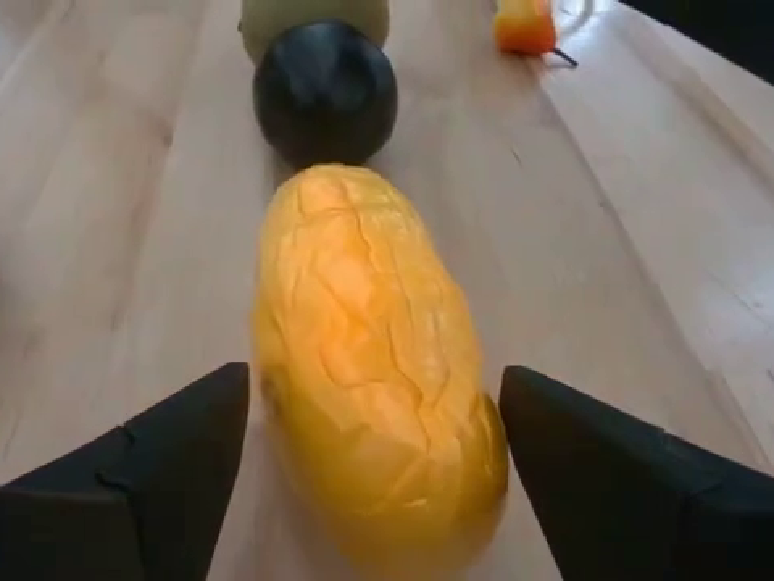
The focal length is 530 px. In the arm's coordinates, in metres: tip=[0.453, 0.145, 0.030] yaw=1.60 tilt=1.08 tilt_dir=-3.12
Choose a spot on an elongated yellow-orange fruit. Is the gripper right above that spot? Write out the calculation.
Elongated yellow-orange fruit: at (373, 372)
Where the gripper would land: (387, 383)
Offset right in the picture: about -0.004 m
Offset up in the picture: about -0.006 m (measured parallel to the ground, though from here the point appears above the landing spot)
Picture right, in the arm's axes = (cos(yaw), sin(yaw)) = (cos(1.60), sin(1.60)) = (-0.029, 1.000)
Picture up, in the arm's axes = (-sin(yaw), cos(yaw)) = (-1.000, -0.029)
Move = offset right * picture right + offset up * picture up = -0.004 * (-0.029, 1.000) + (-0.006) * (-1.000, -0.029) = (0.006, -0.004) m
Goal = tip + move = (0.453, 0.145) + (0.006, -0.004) = (0.459, 0.141) m
Distance to move = sqrt(0.006^2 + (-0.004)^2) = 0.007 m
Lined up (within 0.02 m)? 0.007 < 0.02, so yes
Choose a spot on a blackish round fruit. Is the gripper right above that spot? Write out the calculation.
Blackish round fruit: at (326, 94)
Where the gripper would land: (387, 383)
Offset right in the picture: about -0.014 m
Offset up in the picture: about 0.121 m
Picture right, in the arm's axes = (cos(yaw), sin(yaw)) = (cos(1.60), sin(1.60)) = (-0.029, 1.000)
Picture up, in the arm's axes = (-sin(yaw), cos(yaw)) = (-1.000, -0.029)
Move = offset right * picture right + offset up * picture up = -0.014 * (-0.029, 1.000) + 0.121 * (-1.000, -0.029) = (-0.121, -0.018) m
Goal = tip + move = (0.453, 0.145) + (-0.121, -0.018) = (0.332, 0.127) m
Distance to move = sqrt((-0.121)^2 + (-0.018)^2) = 0.122 m
Lined up (within 0.02 m)? 0.122 >= 0.02, so no
